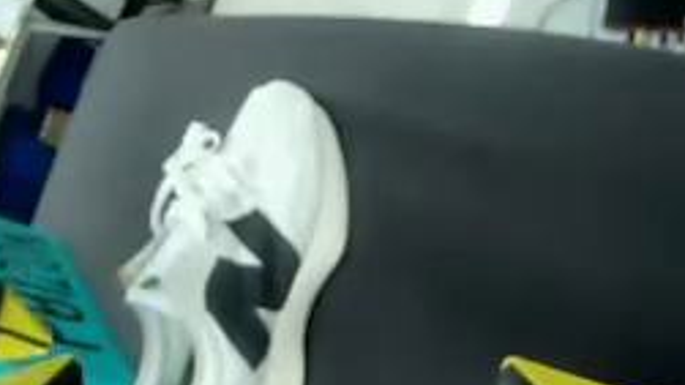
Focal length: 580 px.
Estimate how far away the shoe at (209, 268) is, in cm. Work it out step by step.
Actual span ≈ 12.1 cm
Edges: (144, 251), (318, 297)
Apparent span = √((318 − 144)² + (297 − 251)²) = 180 px
Depth = focal length × actual span ÷ apparent span = 580 × 12.1 ÷ 180 = 39.0 cm
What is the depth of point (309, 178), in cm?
37.7
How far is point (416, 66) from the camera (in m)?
0.405
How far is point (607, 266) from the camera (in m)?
0.254
